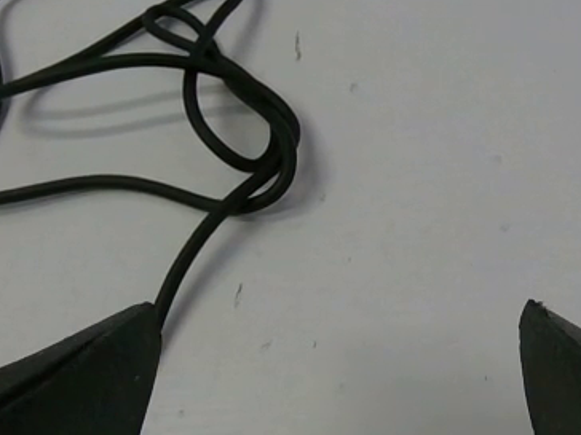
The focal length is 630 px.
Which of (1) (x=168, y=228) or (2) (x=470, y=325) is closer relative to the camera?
(2) (x=470, y=325)

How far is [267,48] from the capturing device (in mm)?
372

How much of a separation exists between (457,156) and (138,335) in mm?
206

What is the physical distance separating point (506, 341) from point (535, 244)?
0.162 feet

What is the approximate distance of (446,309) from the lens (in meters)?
0.256

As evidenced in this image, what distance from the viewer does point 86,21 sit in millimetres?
414

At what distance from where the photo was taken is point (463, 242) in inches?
10.74

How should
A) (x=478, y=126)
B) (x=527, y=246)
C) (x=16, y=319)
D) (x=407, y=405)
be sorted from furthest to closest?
(x=478, y=126)
(x=16, y=319)
(x=527, y=246)
(x=407, y=405)

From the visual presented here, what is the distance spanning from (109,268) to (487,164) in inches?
7.26

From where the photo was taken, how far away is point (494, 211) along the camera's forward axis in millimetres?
280

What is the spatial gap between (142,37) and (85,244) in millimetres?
150

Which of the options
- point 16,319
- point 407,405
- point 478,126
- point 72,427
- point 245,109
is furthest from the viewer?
point 245,109

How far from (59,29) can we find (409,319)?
296 mm

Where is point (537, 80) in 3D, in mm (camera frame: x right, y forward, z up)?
(131, 323, 73)

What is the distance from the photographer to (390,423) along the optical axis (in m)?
0.232

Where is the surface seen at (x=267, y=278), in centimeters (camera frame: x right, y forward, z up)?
(-1.0, 28.0, -2.7)

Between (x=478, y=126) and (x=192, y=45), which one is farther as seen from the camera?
(x=192, y=45)

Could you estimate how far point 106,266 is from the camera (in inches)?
11.74

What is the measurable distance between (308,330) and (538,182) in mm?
128

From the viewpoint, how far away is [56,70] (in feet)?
1.164

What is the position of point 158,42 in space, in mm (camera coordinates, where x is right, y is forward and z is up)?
(-78, 389, 105)

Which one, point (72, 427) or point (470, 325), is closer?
point (72, 427)

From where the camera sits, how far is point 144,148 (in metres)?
0.340
